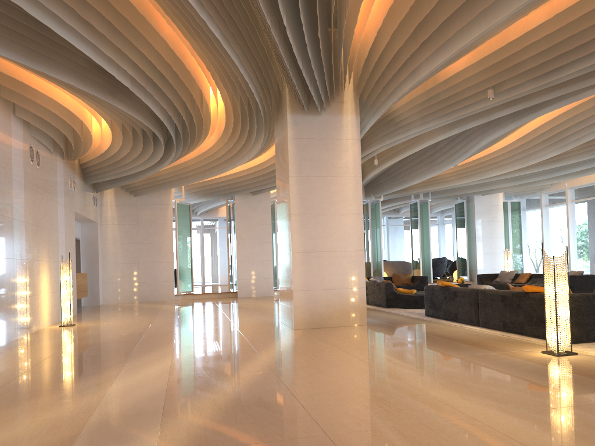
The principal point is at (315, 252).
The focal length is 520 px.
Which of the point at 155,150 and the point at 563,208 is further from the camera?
the point at 563,208

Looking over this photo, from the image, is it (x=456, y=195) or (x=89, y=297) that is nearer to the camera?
(x=89, y=297)

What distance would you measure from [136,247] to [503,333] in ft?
43.6

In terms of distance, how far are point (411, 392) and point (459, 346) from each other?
2333 millimetres

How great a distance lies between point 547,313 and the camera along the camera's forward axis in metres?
5.57

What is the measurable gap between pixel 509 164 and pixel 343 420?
1262 cm

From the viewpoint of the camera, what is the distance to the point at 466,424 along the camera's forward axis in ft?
10.7

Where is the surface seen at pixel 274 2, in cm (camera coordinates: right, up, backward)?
(-43, 261, -537)

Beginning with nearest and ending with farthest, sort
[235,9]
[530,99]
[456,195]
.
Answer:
[235,9], [530,99], [456,195]

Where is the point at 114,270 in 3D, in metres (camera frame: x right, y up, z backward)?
(-6.63, -0.58, -16.98)

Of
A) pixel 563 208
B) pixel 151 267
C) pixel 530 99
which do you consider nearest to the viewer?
pixel 530 99

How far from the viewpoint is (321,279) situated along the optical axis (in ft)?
27.8

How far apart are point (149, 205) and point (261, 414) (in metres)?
14.9

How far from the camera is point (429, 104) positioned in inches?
353

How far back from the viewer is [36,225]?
9.61 metres

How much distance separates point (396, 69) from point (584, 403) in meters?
5.04

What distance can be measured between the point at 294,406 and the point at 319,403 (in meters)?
0.20

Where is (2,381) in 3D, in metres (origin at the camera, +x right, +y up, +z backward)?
(-3.06, -1.26, -5.03)

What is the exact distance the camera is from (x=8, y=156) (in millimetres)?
8184

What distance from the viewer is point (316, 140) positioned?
853cm

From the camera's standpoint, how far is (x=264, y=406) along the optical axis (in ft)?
12.6

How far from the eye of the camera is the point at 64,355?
21.5ft
